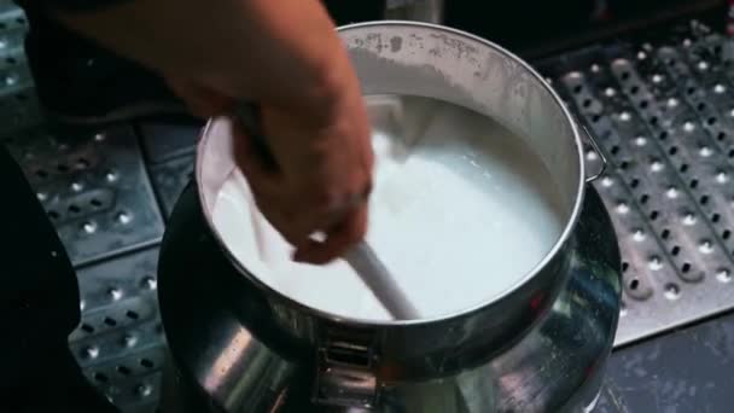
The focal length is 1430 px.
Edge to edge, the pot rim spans 21.4 cm.
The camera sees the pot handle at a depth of 96.7 cm.
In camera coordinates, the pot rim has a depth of 79.0 cm.
